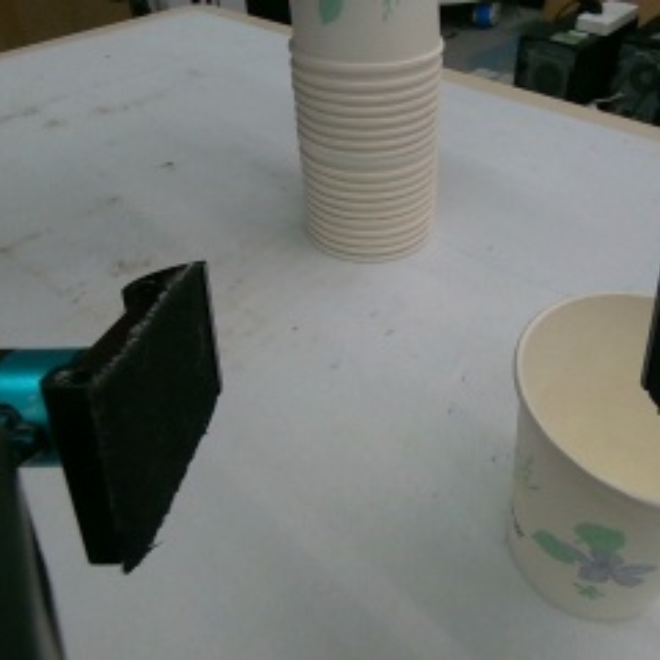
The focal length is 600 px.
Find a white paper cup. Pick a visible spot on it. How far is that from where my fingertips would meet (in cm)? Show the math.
Where the fingertips would meet: at (431, 364), depth ≈ 11.2 cm
White paper cup: at (625, 515), depth ≈ 13.3 cm
Forward = object depth - fingertip depth = 13.3 - 11.2 = 2.1 cm
Right of the fingertips ≈ 4.5 cm
Down from the fingertips ≈ 3.5 cm
Distance = √(forward² + right² + down²) = √(2.1² + 4.5² + 3.5²) = 6.1 cm
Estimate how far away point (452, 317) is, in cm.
28.6
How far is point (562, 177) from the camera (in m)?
0.387
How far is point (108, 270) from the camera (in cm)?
31.4
